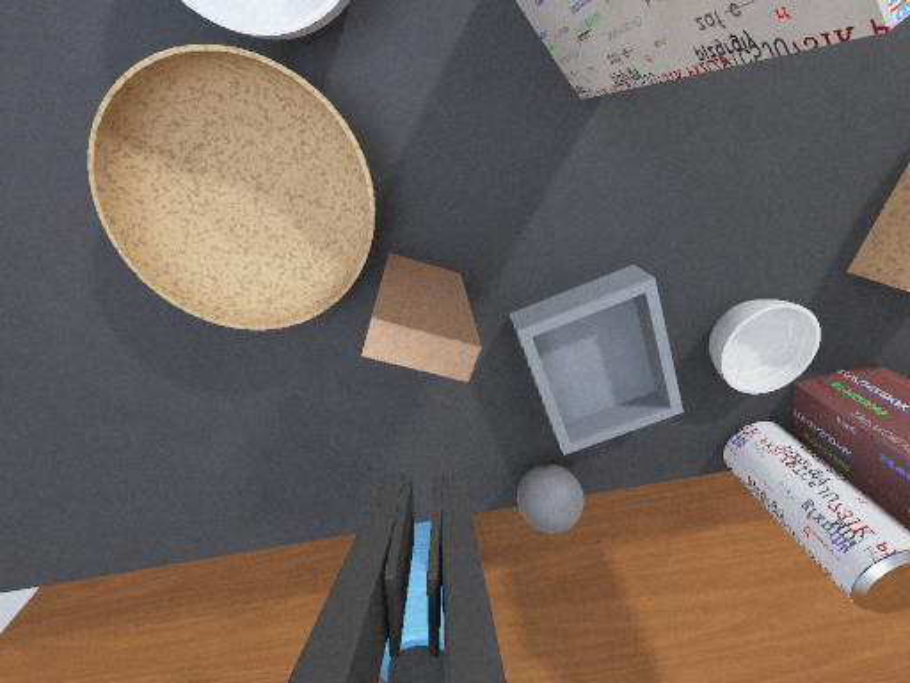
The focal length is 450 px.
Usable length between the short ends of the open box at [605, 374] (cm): 9.4
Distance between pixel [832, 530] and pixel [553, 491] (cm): 17.2
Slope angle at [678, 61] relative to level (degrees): 90
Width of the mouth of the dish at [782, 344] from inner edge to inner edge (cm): 6.4
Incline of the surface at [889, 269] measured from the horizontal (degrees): 90
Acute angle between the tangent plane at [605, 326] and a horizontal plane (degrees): 0
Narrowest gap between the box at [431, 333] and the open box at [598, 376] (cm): 4.2
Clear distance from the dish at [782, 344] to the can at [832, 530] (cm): 4.6
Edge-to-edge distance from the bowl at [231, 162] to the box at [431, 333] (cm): 1.1
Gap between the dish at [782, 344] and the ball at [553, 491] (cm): 13.1
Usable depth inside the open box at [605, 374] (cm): 2.4
